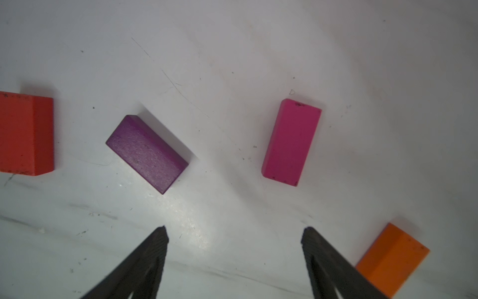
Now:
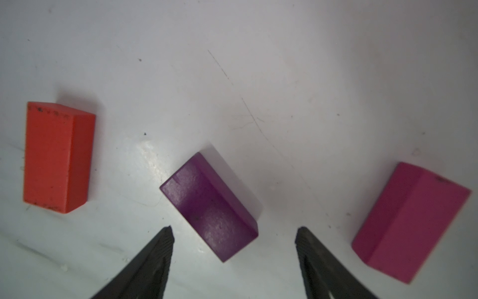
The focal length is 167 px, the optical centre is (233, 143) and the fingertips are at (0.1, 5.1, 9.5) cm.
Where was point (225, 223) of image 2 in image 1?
[158, 162]
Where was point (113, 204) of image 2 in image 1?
[76, 169]
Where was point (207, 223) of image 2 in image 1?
[144, 164]
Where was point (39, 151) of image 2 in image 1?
[8, 128]
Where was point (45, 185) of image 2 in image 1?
[16, 155]
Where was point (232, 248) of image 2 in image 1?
[167, 180]
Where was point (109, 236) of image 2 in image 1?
[76, 196]
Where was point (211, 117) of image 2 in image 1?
[142, 87]
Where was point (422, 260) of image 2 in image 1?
[301, 166]
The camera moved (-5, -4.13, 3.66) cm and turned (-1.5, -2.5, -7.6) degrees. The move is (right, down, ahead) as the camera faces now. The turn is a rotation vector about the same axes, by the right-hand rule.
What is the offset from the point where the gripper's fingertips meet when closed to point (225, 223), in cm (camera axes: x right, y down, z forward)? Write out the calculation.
In image 1: (158, 162)
Lens distortion: small
With the camera's turn undone = (158, 162) rotated by (1.5, 2.5, 7.6) degrees = (165, 148)
Disparity in y = 148 − 223 = -75 px
Pixels from centre = 148 − 143 = 5 px
Depth = (focal length × move down − pixels from centre × move ahead) ÷ disparity = (167 × (-4.13) − 5 × 3.66) ÷ (-75) = (-689.71 − 18.3) ÷ (-75) = -708.01 ÷ (-75) = 9.4 cm
Right of the camera ≈ -0.4 cm
Down from the camera ≈ 4.2 cm
From the fingertips = (right, down, depth) − fingertips = (-0.4, 4.2, 9.4) − (0.1, 5.1, 9.5) = (-0.5, -0.9, -0.1) cm
Would the fingertips close on that exact spot? yes
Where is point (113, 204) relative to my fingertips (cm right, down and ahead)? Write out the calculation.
In image 1: (76, 169)
Lens distortion: small
With the camera's turn undone = (76, 169) rotated by (1.5, 2.5, 7.6) degrees = (88, 144)
Disparity in y = 144 − 204 = -60 px
Pixels from centre = 144 − 143 = 1 px
Depth = (focal length × move down − pixels from centre × move ahead) ÷ disparity = (167 × (-4.13) − 1 × 3.66) ÷ (-60) = (-689.71 − 3.66) ÷ (-60) = -693.37 ÷ (-60) = 11.6 cm
Right of the camera ≈ -8.3 cm
Down from the camera ≈ 4.0 cm
From the fingertips = (right, down, depth) − fingertips = (-8.3, 4.0, 11.6) − (0.1, 5.1, 9.5) = (-8.4, -1.1, 2.1) cm
Would the fingertips close on that exact spot? no
